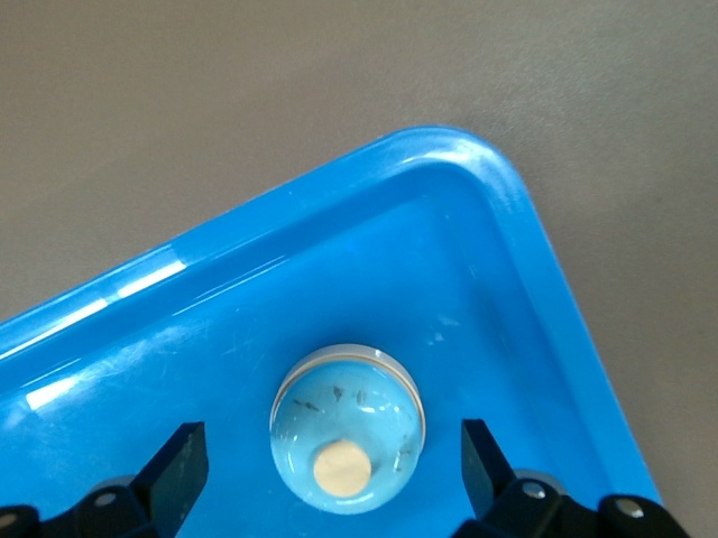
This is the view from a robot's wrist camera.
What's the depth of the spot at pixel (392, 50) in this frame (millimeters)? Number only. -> 179
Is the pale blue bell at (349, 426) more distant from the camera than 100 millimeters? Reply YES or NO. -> YES.
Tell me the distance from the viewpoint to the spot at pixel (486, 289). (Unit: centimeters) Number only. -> 18.1
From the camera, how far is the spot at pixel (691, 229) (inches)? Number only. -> 7.2
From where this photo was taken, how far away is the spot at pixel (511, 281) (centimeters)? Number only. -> 16.3
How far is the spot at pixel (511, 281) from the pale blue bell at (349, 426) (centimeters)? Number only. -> 7.9
